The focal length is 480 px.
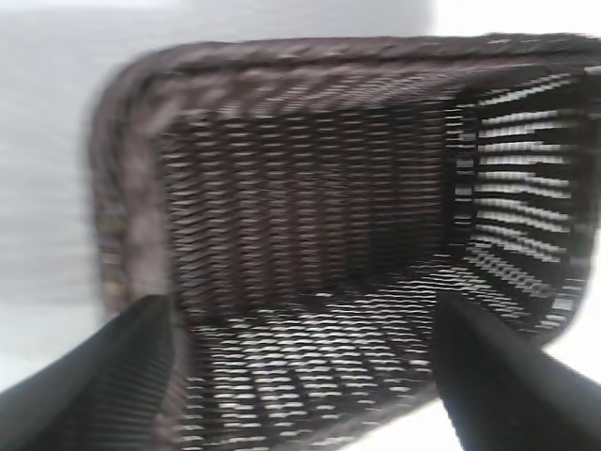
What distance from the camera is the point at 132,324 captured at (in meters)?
0.10

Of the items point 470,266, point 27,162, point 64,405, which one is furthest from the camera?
point 470,266

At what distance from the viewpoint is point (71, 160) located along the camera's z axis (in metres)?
0.27

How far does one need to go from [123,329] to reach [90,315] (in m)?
0.22

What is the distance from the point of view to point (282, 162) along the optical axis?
1.075 ft

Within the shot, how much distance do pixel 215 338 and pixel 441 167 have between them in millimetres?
223

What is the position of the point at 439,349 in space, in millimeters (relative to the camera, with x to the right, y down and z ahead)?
(33, 34, 121)

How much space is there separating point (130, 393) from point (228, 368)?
206mm

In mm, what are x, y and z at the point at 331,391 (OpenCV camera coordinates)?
(14, 99, 271)

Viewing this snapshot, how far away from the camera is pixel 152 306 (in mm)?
104

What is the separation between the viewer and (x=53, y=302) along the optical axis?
277 millimetres

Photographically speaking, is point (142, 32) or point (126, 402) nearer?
point (126, 402)

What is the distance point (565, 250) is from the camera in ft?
1.12

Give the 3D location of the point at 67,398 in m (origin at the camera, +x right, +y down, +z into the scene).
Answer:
(-0.035, 0.027, 0.071)

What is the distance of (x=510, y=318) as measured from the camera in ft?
1.09

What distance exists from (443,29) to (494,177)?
121mm

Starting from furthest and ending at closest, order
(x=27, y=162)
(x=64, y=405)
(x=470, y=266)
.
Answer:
(x=470, y=266) > (x=27, y=162) > (x=64, y=405)

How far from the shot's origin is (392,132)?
14.48 inches

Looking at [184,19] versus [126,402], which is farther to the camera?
[184,19]

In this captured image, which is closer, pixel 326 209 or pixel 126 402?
pixel 126 402

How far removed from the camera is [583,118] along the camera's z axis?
318mm

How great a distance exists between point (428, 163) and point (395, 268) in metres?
0.09

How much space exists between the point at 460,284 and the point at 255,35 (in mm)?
230
